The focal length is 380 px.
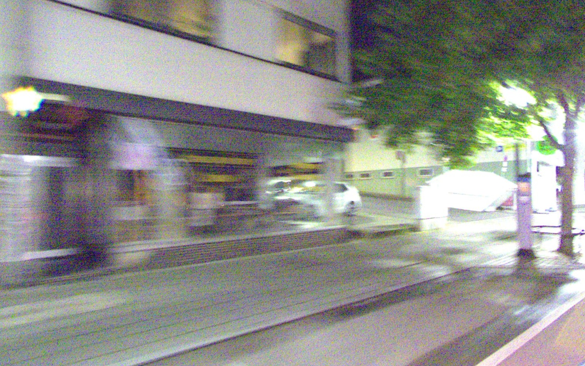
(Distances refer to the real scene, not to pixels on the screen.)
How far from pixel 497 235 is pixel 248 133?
328 inches

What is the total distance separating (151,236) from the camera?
7036 millimetres

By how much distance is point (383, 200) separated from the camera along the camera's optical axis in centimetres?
2257

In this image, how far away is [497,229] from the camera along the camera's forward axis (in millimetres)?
13474

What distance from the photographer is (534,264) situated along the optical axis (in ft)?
26.4

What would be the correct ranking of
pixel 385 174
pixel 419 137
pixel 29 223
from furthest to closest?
pixel 385 174
pixel 419 137
pixel 29 223

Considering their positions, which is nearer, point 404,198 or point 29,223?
point 29,223

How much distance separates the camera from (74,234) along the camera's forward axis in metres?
8.01

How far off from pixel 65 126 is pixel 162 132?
2.30m

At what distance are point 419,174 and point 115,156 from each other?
24.1 meters

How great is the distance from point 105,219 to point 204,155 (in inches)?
113

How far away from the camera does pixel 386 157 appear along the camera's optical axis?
29.2m

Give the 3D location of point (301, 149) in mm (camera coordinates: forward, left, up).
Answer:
(9656, -223, 810)

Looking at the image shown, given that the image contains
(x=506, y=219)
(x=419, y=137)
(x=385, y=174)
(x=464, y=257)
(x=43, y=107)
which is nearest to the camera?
(x=43, y=107)

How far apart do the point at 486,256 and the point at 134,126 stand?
7.89 m

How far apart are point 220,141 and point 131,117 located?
1.93m

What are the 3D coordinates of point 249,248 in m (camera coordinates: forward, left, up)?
(8.36, 0.96, -1.38)

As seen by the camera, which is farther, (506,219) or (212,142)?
(506,219)

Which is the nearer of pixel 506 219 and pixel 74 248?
pixel 74 248

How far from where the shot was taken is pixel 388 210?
59.4 feet

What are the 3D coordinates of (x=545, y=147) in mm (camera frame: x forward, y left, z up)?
(22006, -13934, 1898)

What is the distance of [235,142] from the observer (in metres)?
8.25

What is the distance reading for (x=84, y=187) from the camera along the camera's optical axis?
26.0ft
